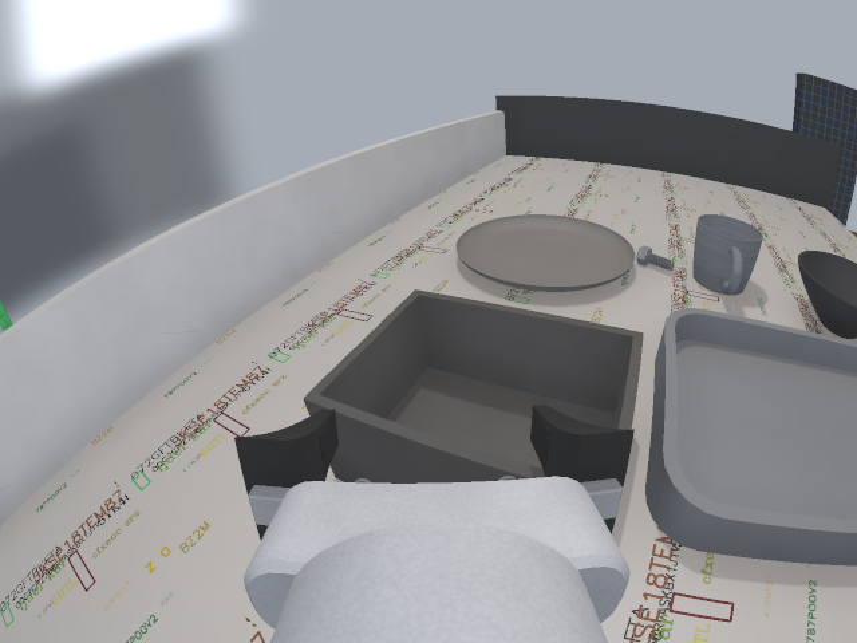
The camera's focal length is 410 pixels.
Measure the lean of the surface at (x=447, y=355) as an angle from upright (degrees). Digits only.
0
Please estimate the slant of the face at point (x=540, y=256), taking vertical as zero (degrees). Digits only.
90
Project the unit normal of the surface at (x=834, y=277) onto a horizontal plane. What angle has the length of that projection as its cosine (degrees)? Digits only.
40
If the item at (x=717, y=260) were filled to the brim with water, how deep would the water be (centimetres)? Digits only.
5.6
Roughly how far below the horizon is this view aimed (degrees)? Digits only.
33
